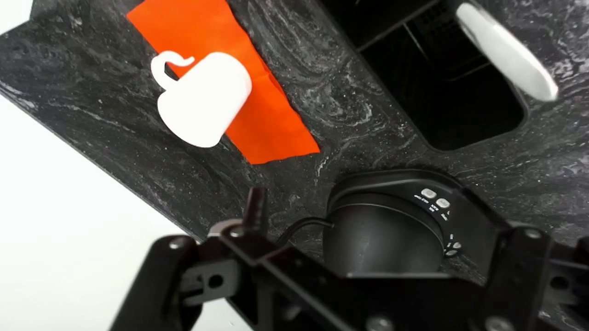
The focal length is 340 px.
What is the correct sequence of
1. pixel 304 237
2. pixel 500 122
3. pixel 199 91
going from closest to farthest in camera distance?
1. pixel 500 122
2. pixel 199 91
3. pixel 304 237

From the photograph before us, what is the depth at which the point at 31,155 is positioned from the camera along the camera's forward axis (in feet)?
1.402

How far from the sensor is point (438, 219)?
39.5 cm

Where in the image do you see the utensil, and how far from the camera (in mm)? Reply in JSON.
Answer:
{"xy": [508, 52], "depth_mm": 130}

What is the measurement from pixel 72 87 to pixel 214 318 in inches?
15.33

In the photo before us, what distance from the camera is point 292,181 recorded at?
0.500 m

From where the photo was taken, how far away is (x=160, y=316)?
7.9 cm

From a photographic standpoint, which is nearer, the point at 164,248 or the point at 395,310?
the point at 395,310

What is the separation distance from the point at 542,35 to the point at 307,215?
387 millimetres

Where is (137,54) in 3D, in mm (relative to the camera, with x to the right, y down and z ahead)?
(-201, -141, 425)

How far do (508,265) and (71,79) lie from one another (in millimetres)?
537

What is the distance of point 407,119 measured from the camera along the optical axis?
0.706 ft

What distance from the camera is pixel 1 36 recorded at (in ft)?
1.375

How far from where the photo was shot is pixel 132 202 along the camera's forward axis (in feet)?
1.594

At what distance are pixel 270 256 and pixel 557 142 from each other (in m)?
0.333

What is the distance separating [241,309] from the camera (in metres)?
0.110

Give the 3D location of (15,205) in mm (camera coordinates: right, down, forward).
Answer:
(-342, 48, 411)

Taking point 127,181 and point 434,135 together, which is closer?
point 434,135
